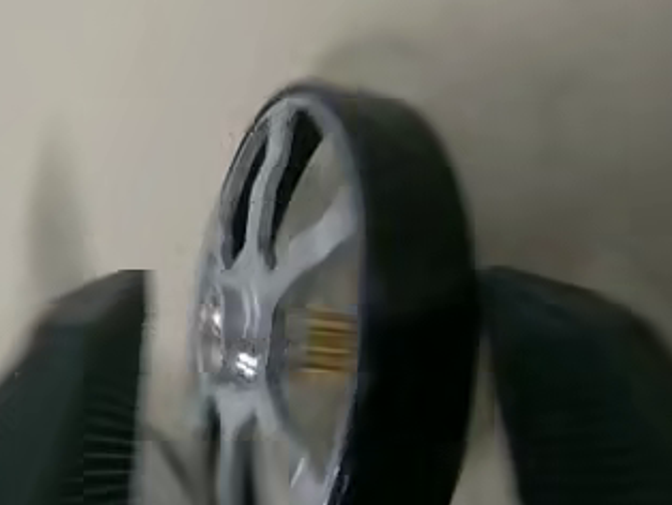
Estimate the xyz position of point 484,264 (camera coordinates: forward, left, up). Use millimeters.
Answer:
(121, -20, -1)

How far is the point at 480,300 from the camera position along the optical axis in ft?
0.330

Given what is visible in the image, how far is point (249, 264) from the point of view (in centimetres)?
13.7

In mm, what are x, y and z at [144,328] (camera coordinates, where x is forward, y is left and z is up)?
(94, 22, -9)

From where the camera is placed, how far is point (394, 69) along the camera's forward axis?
135 millimetres

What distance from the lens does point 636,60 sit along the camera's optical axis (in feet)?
0.337

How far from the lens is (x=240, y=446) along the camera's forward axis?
0.130 meters

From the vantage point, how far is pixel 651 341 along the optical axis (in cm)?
8.4

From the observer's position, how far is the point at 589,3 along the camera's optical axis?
4.17 inches

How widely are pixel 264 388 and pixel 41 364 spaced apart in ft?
0.180

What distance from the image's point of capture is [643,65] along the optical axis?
102 mm

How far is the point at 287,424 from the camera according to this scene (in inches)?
4.65

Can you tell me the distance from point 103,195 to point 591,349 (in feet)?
0.626

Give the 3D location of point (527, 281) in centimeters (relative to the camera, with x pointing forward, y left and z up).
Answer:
(9.8, -2.1, -0.3)
